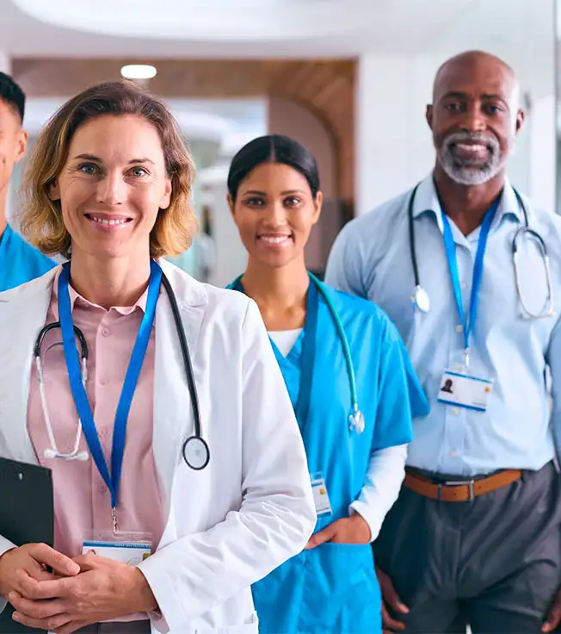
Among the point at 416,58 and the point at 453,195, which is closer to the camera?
the point at 453,195

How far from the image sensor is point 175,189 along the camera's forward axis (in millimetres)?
1435

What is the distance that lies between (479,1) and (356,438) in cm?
297

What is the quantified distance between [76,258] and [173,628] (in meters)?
0.62

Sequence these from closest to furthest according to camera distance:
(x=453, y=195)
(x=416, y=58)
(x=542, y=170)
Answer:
(x=453, y=195)
(x=542, y=170)
(x=416, y=58)

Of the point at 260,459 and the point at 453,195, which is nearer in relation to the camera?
the point at 260,459

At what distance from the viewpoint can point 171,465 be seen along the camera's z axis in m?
1.22

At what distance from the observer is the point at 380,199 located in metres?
5.54

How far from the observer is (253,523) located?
48.4 inches

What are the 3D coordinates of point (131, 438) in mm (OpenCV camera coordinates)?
(-235, 190, 1243)

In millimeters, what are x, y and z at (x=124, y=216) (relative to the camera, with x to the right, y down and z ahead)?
(-255, -163, 1288)

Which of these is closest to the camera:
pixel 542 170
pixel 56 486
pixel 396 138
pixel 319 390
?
pixel 56 486

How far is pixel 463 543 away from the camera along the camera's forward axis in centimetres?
203

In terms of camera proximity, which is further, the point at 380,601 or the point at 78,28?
the point at 78,28

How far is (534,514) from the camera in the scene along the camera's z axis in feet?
6.77

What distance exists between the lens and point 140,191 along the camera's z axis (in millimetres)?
1294

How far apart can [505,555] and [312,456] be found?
644mm

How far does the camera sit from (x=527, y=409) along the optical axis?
2059 millimetres

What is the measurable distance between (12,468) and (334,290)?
979 millimetres

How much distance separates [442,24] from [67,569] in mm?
3650

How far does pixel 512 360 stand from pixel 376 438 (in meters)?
0.43

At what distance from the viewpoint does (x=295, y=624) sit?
1796mm

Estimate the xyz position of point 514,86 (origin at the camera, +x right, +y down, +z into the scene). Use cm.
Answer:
(64, -62, 214)
